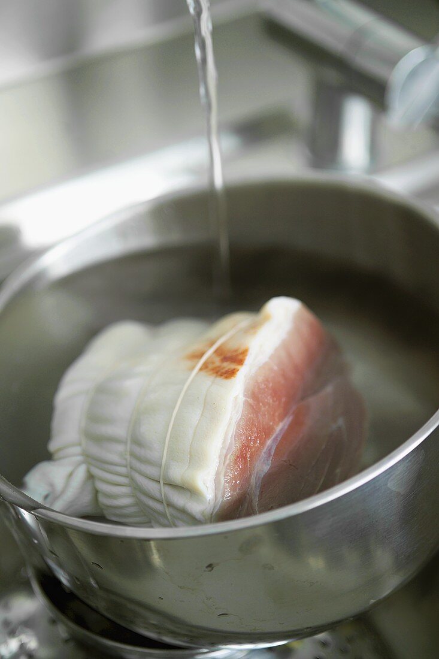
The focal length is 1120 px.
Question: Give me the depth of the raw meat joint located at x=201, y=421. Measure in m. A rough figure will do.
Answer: 0.52 m

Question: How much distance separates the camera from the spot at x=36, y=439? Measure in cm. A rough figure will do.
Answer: 60 cm

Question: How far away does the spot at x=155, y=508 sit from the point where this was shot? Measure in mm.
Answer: 519 mm

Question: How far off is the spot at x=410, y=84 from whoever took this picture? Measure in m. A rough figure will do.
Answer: 0.65 m

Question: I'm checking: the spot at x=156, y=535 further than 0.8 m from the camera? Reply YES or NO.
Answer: NO

